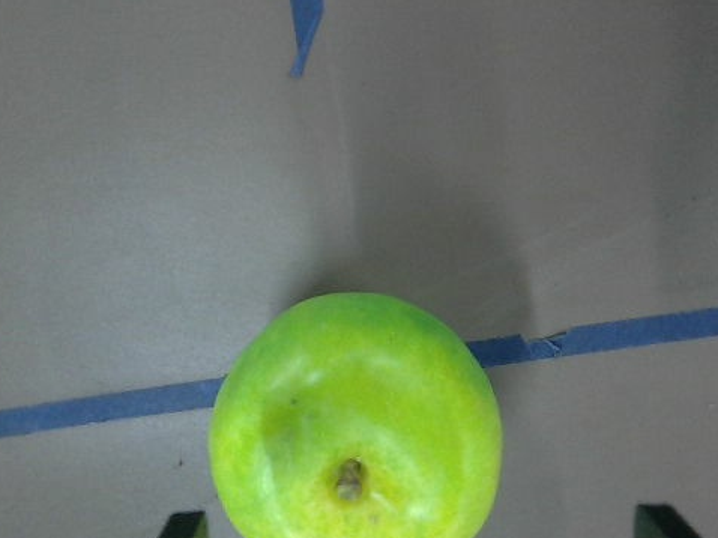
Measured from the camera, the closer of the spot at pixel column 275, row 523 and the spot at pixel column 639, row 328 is the spot at pixel column 275, row 523.
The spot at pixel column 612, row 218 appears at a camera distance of 22.4 cm.
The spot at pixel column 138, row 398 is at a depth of 24.2 cm.
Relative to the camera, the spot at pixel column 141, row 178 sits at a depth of 22.7 cm.
